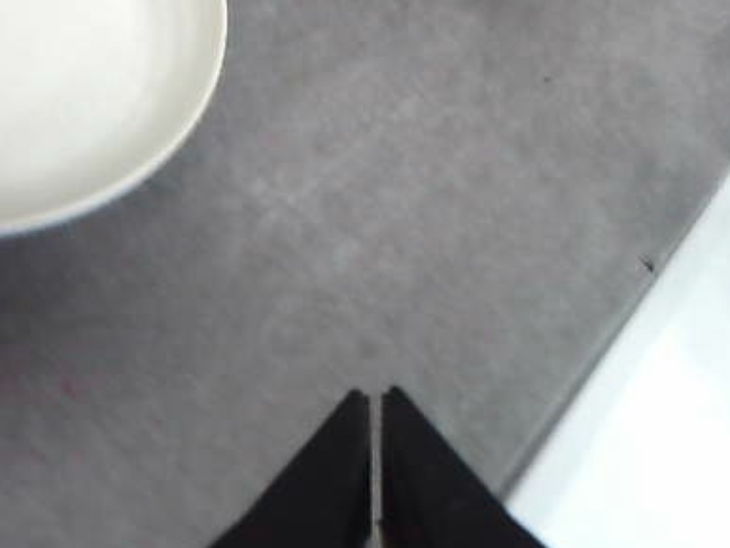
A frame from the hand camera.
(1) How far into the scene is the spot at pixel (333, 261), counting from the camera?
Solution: about 13.9 inches
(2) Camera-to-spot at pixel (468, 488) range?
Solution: about 3.7 inches
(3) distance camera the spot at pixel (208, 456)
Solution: about 12.3 inches
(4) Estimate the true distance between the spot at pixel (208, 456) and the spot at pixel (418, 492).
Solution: about 9.1 inches
